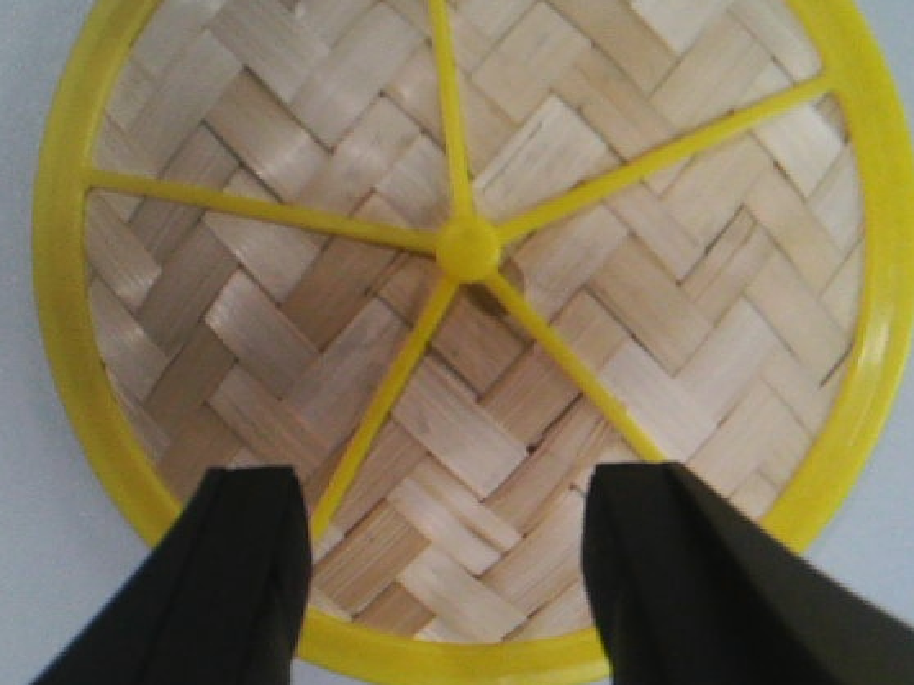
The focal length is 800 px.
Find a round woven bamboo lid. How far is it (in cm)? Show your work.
Location: (408, 307)
Endpoints: (87, 298), (865, 298)
Span in pixels = 865 - 87 = 778 px
Physical span: about 18.9 cm
Depth = focal length * physical span / span in pixels = 800 * 18.9 / 778 = 19.4 cm
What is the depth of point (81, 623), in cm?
22.5
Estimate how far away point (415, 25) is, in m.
0.186
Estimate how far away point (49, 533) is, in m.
0.224
